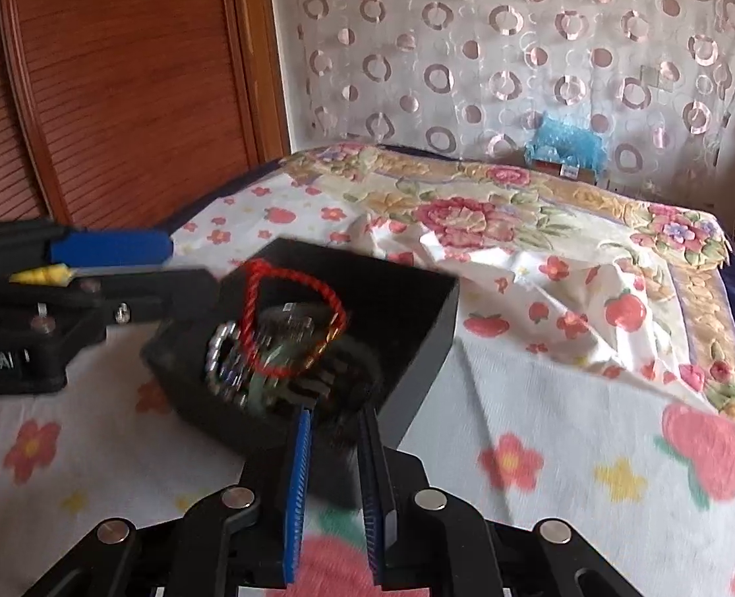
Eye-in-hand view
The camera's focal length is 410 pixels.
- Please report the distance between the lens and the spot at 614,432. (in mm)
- Looks like 194 mm.
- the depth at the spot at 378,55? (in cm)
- About 177.7 cm from the camera.
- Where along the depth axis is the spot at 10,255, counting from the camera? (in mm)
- Somewhere near 120 mm.
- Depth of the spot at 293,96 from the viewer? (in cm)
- 209.0 cm.
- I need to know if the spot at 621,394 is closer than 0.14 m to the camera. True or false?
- false
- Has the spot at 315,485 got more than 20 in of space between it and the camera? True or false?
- false
